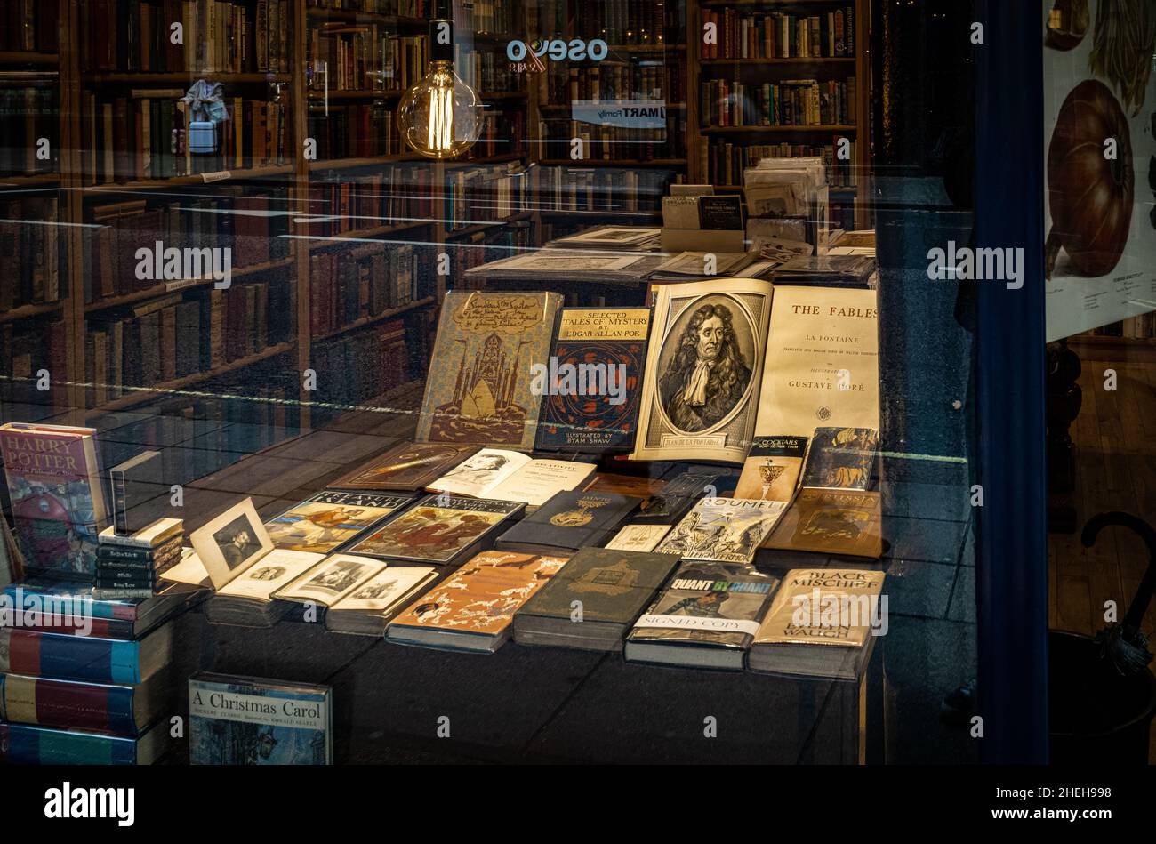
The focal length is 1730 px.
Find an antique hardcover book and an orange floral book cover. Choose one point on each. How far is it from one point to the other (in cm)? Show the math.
Antique hardcover book: at (703, 371), depth ≈ 249.5 cm
Orange floral book cover: at (481, 593), depth ≈ 216.3 cm
Gap across the image ≈ 41.6 cm
Depth gap = 249.5 - 216.3 = 33.2 cm
Straight-line distance = sqrt(gap across the image^2 + depth gap^2) = sqrt(41.6^2 + 33.2^2) = 53.2 cm
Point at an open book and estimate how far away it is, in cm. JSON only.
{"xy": [512, 478], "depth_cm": 249.3}
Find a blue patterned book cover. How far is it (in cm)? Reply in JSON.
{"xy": [258, 721], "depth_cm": 212.4}
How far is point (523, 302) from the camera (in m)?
2.679
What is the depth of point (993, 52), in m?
1.800
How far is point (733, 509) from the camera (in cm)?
234.6
